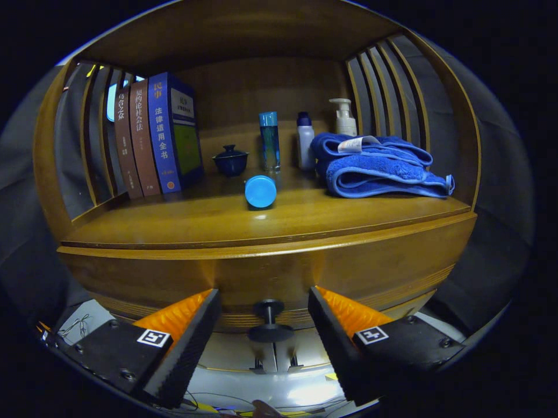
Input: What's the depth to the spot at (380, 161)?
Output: ~18.5 cm
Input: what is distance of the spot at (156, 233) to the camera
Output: ~14.4 cm
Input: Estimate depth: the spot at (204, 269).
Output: ~11.7 cm
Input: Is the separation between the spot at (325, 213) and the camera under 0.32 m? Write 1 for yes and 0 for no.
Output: 1
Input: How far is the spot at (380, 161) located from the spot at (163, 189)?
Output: ~34.0 cm
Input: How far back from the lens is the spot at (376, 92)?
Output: ~30.7 cm
